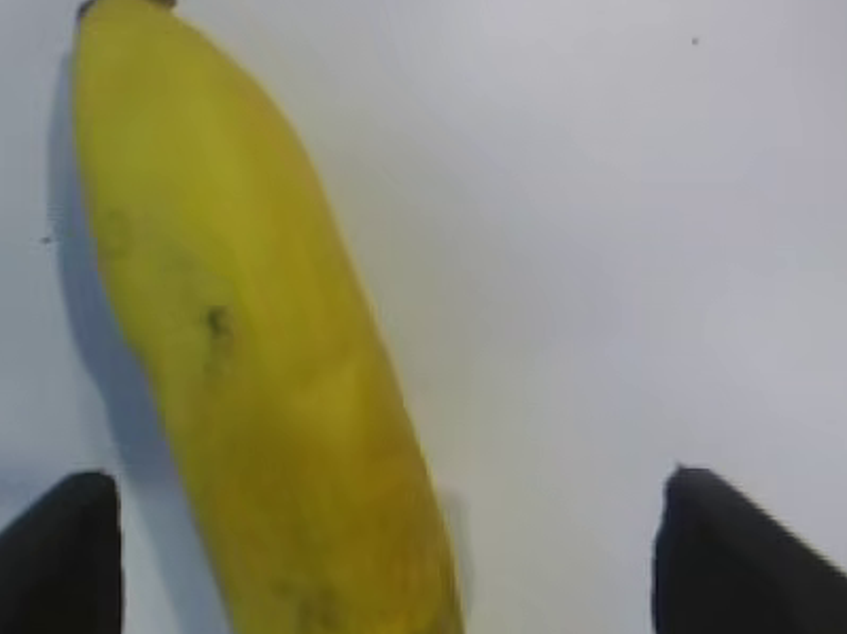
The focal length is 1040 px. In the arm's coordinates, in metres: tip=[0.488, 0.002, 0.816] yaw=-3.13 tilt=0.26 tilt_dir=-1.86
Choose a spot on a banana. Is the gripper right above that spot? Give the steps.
Banana: at (274, 431)
Spot straight below the gripper: (382, 530)
Error right in the image ≈ -0.014 m
Error up in the image ≈ 0.013 m
Image right, in the arm's axes = (cos(yaw), sin(yaw)) = (cos(-3.13), sin(-3.13)) = (-1.000, -0.012)
Image up, in the arm's axes = (-sin(yaw), cos(yaw)) = (0.012, -1.000)
Move = error right · image right + error up · image up = -0.014 · (-1.000, -0.012) + 0.013 · (0.012, -1.000) = (0.014, -0.013) m
New position = tip + move = (0.488, 0.002) + (0.014, -0.013) = (0.502, -0.011) m
Distance to move = √(0.014² + (-0.013)²) = 0.019 m
Lined up (within 0.02 m)? 0.019 < 0.02, so yes
